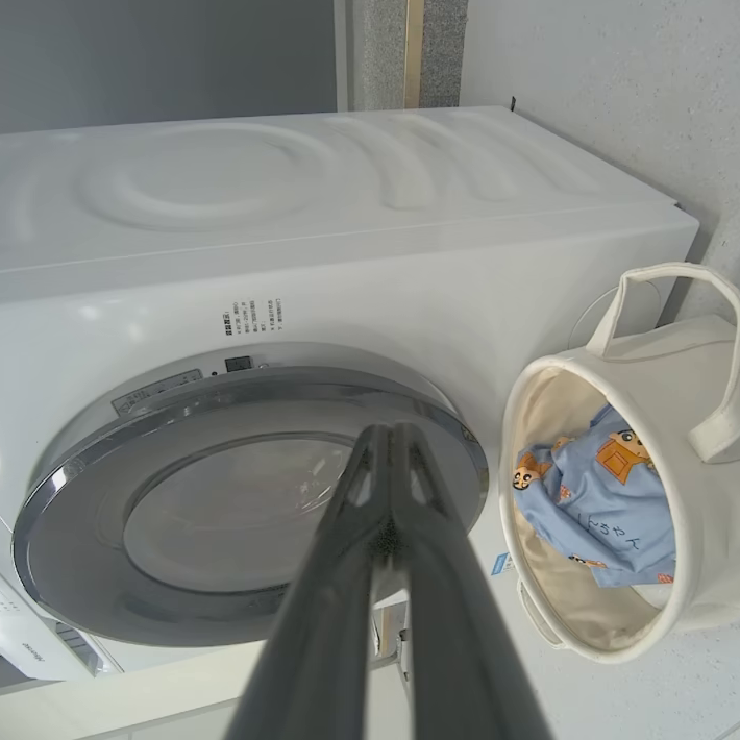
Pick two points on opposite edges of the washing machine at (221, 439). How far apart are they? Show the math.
Physical span ≈ 68.2 cm
Opposite edges: (198, 122), (237, 643)
Span in pixels = √((237 - 198)² + (643 - 122)²) = 522 px
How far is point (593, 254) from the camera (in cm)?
50.5
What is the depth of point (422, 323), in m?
0.500
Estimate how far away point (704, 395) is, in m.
0.410
